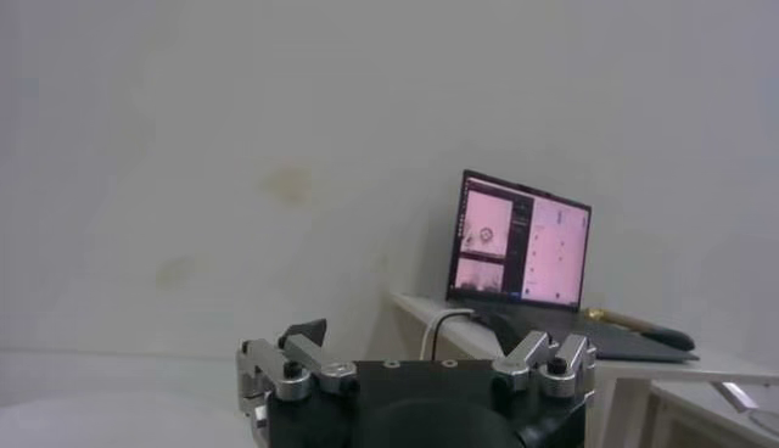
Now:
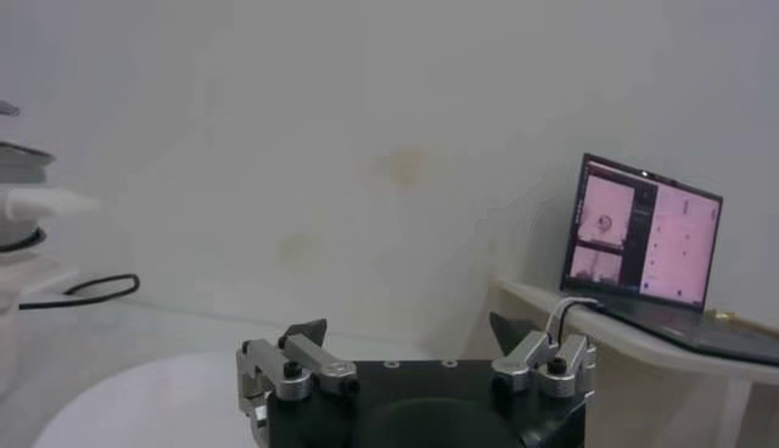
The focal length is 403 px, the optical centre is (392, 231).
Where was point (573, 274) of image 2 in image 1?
[458, 284]
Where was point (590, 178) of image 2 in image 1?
[471, 193]
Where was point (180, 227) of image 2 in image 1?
[35, 256]
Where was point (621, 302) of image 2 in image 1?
[504, 308]
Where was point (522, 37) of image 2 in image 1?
[405, 58]
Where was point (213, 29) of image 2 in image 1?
[68, 42]
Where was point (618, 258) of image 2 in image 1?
[500, 267]
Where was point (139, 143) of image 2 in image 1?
out of view
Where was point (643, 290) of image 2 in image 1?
[524, 295]
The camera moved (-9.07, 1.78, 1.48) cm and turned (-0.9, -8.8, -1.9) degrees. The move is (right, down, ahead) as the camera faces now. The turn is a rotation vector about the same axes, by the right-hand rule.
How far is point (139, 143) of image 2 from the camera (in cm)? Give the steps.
In image 1: out of view, so can't triangulate
Estimated depth ≈ 62.9 cm
